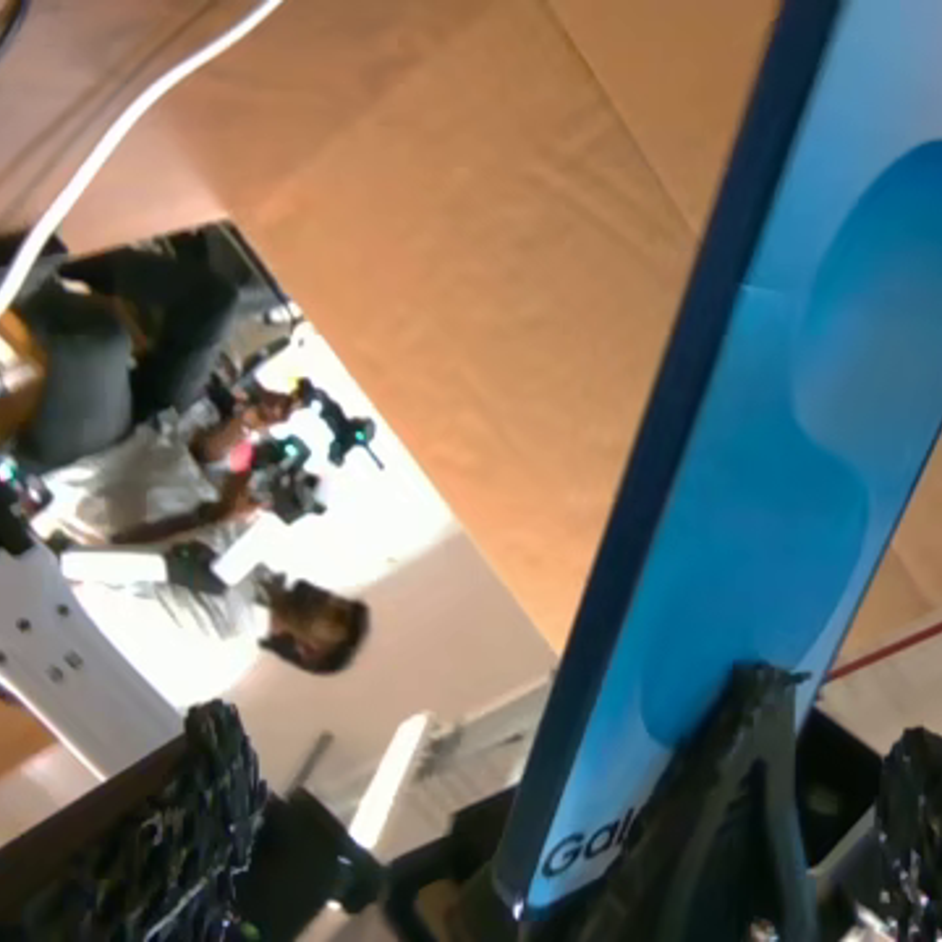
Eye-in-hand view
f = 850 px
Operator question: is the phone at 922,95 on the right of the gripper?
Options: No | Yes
Yes
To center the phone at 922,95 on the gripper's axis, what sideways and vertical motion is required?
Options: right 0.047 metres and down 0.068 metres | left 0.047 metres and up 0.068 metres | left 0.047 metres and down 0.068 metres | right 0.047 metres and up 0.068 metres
right 0.047 metres and up 0.068 metres
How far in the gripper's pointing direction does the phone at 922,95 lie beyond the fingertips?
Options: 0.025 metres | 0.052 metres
0.052 metres
